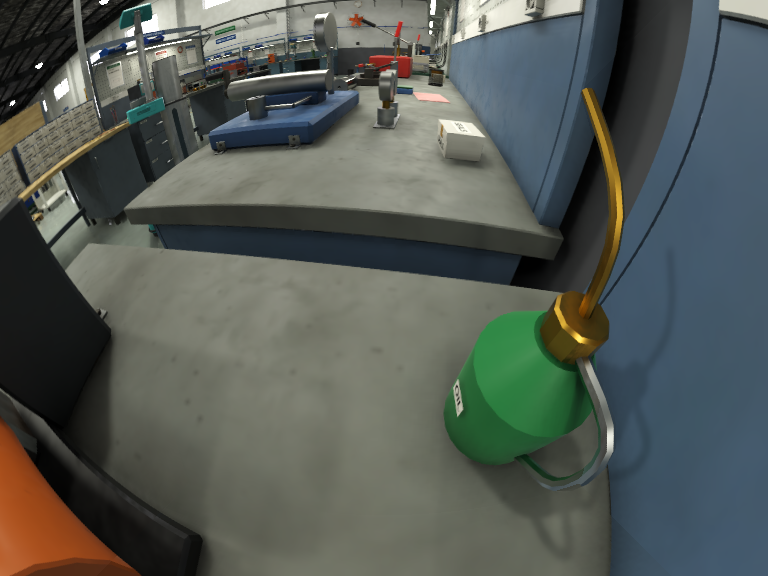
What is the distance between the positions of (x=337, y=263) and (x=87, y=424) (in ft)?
1.282

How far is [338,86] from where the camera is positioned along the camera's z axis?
0.948 metres

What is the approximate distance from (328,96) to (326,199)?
551 millimetres

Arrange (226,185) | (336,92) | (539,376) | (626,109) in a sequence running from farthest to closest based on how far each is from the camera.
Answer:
1. (336,92)
2. (226,185)
3. (626,109)
4. (539,376)

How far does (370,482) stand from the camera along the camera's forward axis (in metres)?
0.145

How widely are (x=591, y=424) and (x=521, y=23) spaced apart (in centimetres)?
60.1

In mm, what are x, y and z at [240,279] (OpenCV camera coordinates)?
(-139, -8, 256)

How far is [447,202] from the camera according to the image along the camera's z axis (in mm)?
361

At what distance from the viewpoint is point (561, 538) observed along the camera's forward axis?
0.357ft

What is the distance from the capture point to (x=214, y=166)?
1.520 ft

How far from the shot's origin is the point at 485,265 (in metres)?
0.402

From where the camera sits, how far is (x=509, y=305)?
0.797ft

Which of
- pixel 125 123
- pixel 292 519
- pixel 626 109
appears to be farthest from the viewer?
pixel 125 123

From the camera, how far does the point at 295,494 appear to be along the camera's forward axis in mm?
136

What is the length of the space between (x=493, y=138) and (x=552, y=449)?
2.065 ft

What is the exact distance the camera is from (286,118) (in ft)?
1.666

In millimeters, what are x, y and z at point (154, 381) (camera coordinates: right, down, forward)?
(-188, 76, 175)

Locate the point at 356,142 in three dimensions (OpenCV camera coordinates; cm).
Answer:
(-5.4, -28.7, 52.0)

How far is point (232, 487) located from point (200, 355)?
0.358 ft

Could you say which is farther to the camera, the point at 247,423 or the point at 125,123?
the point at 125,123

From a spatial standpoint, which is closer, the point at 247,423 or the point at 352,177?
the point at 247,423

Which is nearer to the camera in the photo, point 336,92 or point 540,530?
point 540,530

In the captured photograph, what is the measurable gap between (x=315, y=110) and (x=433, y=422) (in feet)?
2.104
